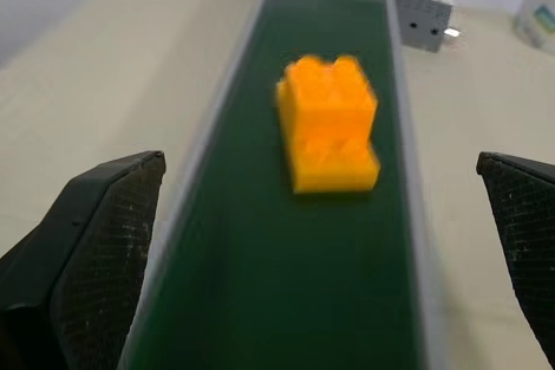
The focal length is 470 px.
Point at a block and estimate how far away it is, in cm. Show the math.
Pixel: (328, 122)
Edges: (325, 62), (329, 192)
Size in pixels = √((329 - 325)² + (192 - 62)²) = 130 px
Actual size ≈ 4.8 cm
Depth = focal length × actual size / size in pixels = 470 × 4.8 / 130 = 17.4 cm
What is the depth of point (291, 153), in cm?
17.2
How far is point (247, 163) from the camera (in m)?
0.17
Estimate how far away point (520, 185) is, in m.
0.09
